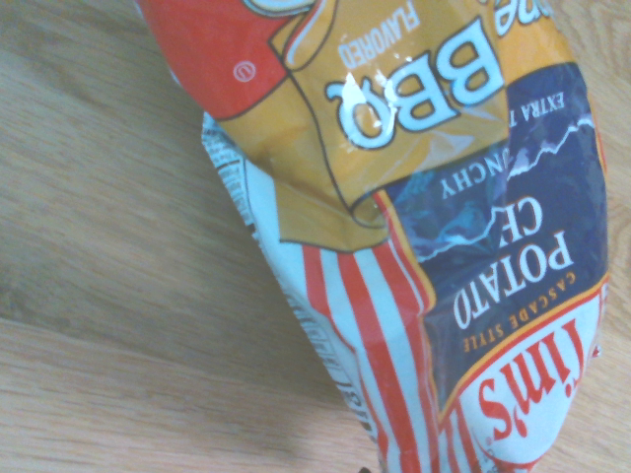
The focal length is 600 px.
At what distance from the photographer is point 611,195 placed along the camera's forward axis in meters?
0.236

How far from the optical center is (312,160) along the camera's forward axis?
4.84 inches

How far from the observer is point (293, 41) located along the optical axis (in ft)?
0.392

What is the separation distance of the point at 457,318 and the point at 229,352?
0.057m

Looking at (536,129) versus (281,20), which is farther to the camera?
(536,129)

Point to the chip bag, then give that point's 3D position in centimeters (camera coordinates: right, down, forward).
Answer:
[472,198], at (3.4, -0.7, 13.2)

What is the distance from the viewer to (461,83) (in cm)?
12.8

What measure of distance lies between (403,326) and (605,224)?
0.086 metres

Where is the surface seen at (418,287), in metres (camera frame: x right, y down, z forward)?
(0.022, 0.012, 0.127)

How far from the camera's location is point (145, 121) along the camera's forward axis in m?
0.147

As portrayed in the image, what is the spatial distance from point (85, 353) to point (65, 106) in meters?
0.056

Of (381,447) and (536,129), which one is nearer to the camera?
(381,447)

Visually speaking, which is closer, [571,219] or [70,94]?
[70,94]

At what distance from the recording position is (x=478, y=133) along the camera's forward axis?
0.429ft

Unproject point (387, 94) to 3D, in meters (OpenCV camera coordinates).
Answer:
(0.015, -0.029, 0.125)

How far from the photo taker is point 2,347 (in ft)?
0.417

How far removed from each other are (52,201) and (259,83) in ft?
0.180

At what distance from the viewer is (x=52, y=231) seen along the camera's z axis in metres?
0.134
